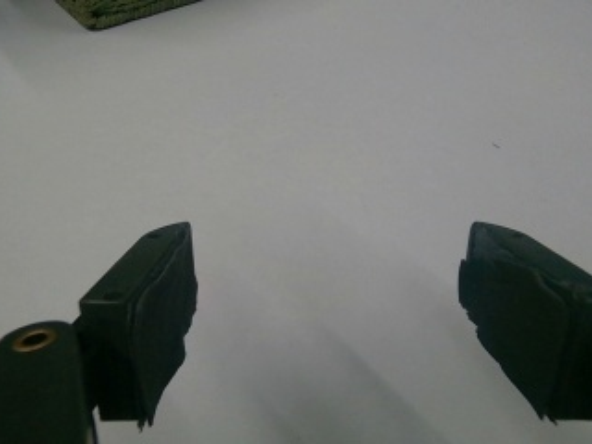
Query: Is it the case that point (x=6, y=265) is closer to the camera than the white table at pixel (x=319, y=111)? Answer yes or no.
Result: yes
